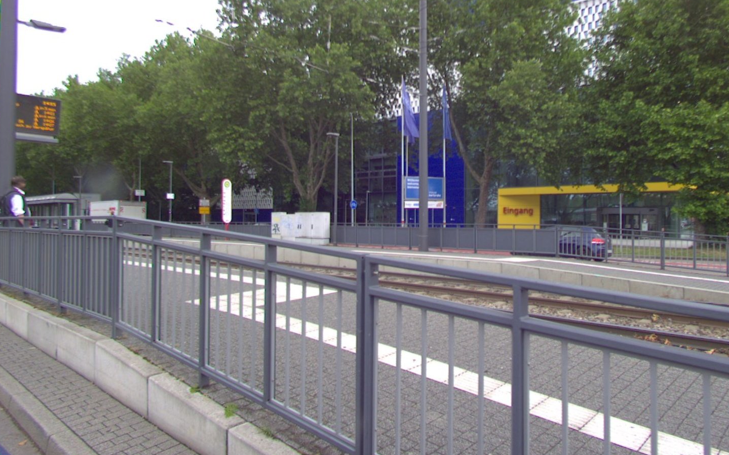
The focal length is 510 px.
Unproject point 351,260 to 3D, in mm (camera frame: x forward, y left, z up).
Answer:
(16095, 385, -1020)

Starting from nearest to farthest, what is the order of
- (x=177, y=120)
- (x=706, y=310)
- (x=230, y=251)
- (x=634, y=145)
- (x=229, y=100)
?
1. (x=706, y=310)
2. (x=230, y=251)
3. (x=634, y=145)
4. (x=229, y=100)
5. (x=177, y=120)

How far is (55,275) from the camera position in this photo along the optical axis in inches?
208

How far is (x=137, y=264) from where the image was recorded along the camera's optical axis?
3.81 meters

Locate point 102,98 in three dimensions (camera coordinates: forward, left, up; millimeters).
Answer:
(46838, 23526, 11343)

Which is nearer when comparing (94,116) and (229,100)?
(229,100)

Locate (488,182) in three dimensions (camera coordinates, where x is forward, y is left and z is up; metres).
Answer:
(37.25, -9.33, 3.23)

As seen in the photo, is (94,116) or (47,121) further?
(94,116)

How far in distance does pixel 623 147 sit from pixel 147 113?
37.7m

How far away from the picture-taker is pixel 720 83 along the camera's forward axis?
2365cm

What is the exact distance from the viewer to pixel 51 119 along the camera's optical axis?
11.7 metres

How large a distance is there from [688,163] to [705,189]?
1.70 metres

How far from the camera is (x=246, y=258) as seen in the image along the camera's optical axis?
20.4m

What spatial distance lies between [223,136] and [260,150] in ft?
9.12

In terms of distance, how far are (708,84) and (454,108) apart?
18.4m

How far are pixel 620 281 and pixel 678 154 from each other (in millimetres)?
18315

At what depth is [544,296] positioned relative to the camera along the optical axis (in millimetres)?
10364

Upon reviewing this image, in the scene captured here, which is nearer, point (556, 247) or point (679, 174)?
point (556, 247)

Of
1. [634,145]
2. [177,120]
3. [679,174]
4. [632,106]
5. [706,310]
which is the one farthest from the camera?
[177,120]

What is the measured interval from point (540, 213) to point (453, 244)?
40.7 m

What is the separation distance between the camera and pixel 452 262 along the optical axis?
13.3 metres

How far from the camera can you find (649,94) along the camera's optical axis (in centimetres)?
2889

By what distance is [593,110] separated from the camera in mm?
31578
